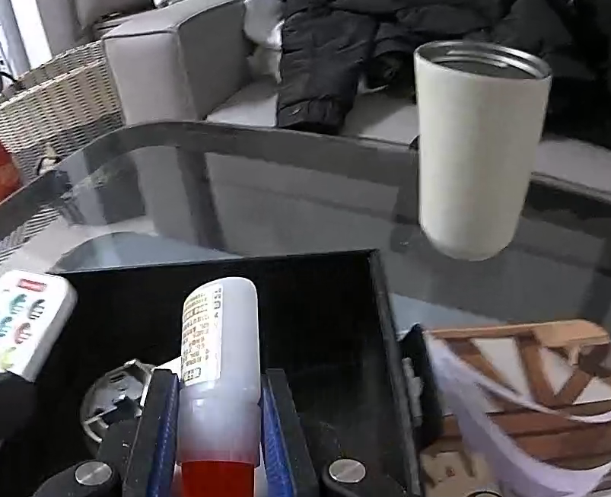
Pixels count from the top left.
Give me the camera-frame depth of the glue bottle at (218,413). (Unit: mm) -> 102 mm
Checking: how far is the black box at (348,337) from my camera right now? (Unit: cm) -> 21.2 cm
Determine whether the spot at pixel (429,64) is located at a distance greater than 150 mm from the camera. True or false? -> True
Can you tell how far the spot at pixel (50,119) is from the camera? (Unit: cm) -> 92.5 cm
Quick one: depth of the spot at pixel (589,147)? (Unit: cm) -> 60.5 cm
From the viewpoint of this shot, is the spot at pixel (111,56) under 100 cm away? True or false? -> True
